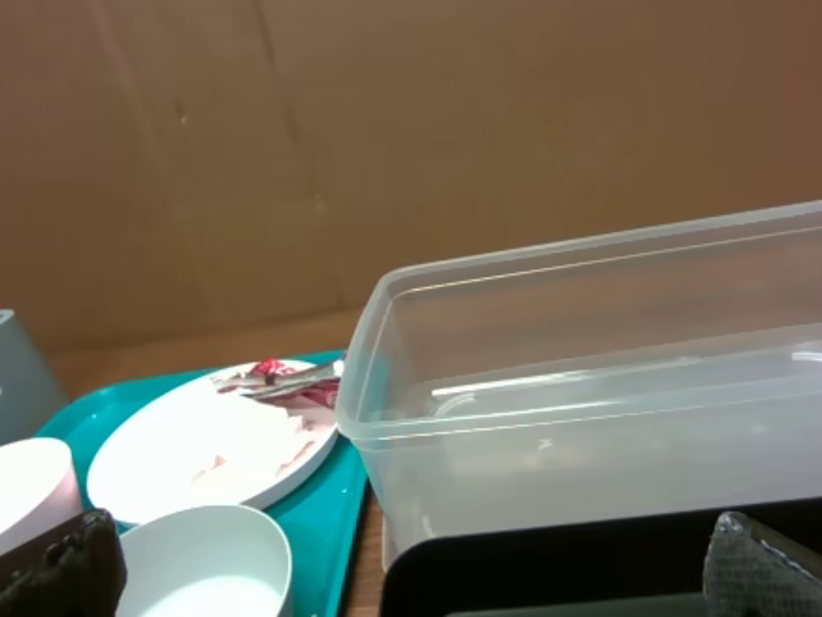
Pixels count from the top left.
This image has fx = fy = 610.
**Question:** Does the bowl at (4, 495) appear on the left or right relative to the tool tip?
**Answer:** left

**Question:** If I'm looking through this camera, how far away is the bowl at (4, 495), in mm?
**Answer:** about 420 mm

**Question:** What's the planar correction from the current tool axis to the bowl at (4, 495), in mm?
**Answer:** 283 mm left, then 214 mm down

